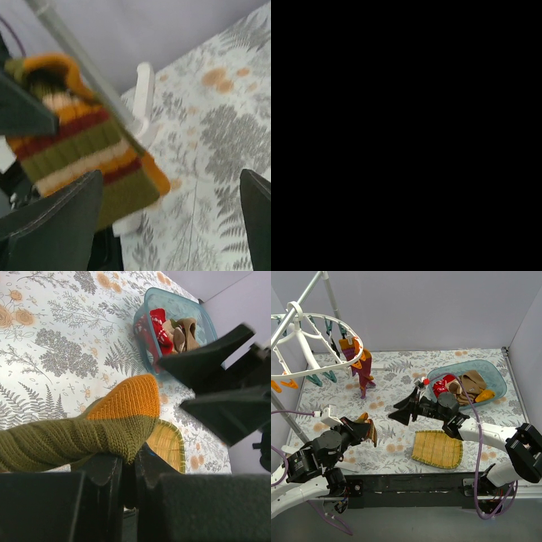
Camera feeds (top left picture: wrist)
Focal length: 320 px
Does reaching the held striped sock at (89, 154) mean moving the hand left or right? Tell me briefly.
For alignment with the held striped sock at (89, 154), the direction of travel is left.

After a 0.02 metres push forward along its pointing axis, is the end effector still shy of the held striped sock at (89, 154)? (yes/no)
Yes.

